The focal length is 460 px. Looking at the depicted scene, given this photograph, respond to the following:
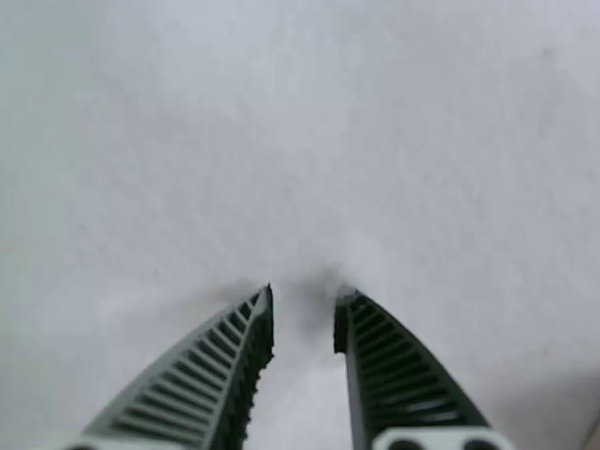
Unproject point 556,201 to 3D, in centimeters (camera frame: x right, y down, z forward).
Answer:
(7.4, -0.7, 13.3)

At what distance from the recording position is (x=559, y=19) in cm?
11.9

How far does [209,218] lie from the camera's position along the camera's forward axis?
5.36 inches

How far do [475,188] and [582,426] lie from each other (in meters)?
0.090

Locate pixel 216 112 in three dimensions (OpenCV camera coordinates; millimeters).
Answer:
(-24, -32, 127)

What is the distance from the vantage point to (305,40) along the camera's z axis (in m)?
0.122

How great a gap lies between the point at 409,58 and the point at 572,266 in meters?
0.079

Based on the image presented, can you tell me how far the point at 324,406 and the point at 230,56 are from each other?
113 millimetres

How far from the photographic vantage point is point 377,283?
0.141m

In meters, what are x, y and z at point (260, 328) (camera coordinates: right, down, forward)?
(-0.010, 0.027, 0.119)

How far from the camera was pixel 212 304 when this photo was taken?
0.144 meters

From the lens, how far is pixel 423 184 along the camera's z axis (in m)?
0.132

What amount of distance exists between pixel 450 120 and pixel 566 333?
77 millimetres

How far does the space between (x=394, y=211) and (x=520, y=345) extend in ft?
0.196

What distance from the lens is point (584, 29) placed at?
0.392 ft

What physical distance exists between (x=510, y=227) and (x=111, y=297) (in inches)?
4.83

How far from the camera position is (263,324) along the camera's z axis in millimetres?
123

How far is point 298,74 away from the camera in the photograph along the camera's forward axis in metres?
0.124
